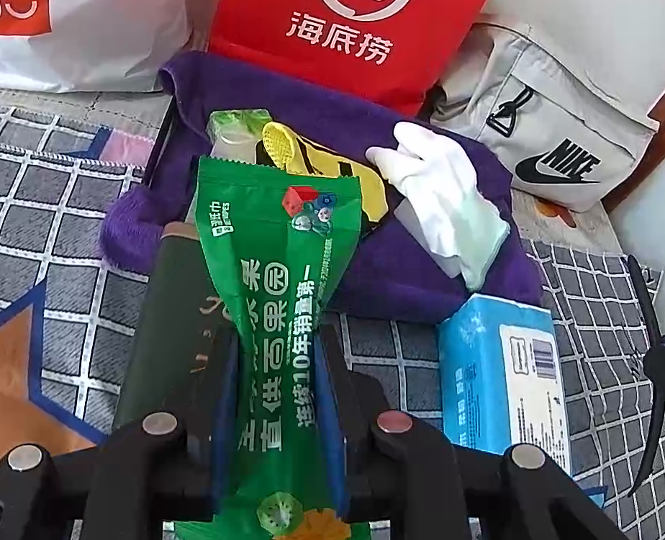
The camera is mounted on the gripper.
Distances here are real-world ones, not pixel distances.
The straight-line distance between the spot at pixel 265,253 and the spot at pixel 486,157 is 39.5 cm.
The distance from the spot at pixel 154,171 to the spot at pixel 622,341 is 54.6 cm.
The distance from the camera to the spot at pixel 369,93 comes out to 41.1 cm.
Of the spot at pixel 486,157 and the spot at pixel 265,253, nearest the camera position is the spot at pixel 265,253.
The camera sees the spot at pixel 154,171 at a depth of 29.2 cm.
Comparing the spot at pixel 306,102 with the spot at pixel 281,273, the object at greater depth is the spot at pixel 306,102.
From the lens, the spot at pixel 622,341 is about 46.2 cm away.
